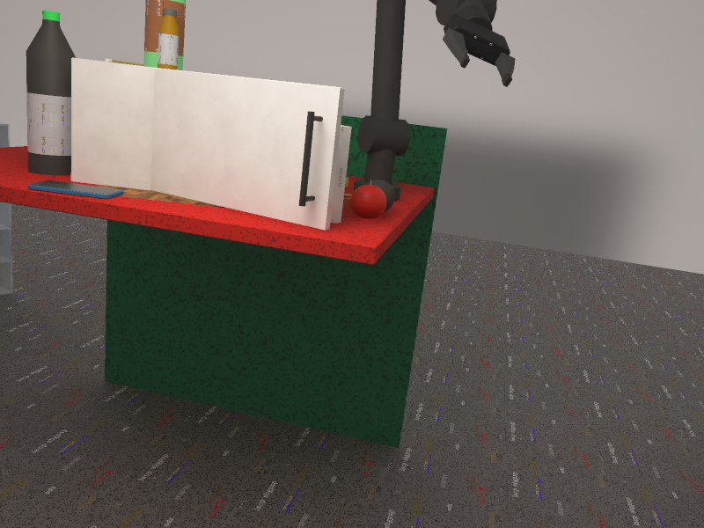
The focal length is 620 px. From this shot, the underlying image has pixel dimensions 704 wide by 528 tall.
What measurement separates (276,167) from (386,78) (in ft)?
1.577

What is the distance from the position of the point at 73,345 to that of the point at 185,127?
66.18 inches

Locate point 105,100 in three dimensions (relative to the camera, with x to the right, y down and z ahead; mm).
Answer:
(-462, -305, 1154)

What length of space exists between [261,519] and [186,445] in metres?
0.409

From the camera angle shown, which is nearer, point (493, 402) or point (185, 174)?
point (185, 174)

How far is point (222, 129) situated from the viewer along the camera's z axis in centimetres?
107.6

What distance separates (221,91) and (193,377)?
1.305 m

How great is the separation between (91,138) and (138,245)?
929 millimetres

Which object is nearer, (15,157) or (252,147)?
(252,147)

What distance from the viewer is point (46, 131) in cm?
120.9

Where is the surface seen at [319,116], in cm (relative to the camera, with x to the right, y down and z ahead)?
(-5.0, -23.2, 96.9)

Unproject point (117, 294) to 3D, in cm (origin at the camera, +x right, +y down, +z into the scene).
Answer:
(-80.6, 10.4, 211.8)

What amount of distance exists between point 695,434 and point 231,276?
1835 mm

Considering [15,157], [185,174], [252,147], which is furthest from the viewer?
[15,157]

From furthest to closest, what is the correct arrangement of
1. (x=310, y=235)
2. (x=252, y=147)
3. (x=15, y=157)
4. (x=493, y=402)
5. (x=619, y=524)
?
1. (x=493, y=402)
2. (x=619, y=524)
3. (x=15, y=157)
4. (x=252, y=147)
5. (x=310, y=235)

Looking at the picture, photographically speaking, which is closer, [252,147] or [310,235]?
[310,235]

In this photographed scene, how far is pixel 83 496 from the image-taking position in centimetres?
159.6

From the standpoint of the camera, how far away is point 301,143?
1.001 metres

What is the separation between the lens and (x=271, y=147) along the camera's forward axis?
1.031 meters

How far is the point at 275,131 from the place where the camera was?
3.356 feet

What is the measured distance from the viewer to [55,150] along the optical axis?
1225 millimetres

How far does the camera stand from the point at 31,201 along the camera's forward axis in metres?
1.066

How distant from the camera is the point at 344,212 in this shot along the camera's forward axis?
121.0cm
